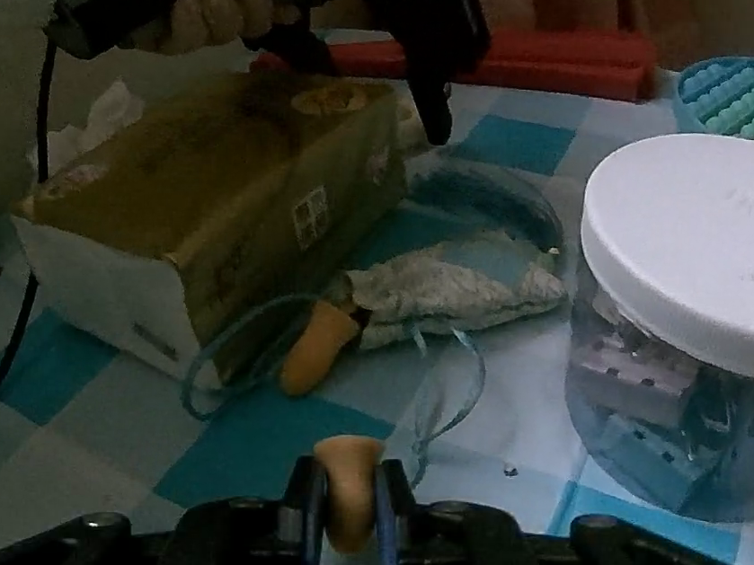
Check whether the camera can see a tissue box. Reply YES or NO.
YES
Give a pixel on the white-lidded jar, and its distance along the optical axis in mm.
742,289, 134 millimeters
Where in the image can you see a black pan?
This photo doesn't show any black pan.
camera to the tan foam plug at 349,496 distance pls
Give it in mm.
Approximately 124 millimeters
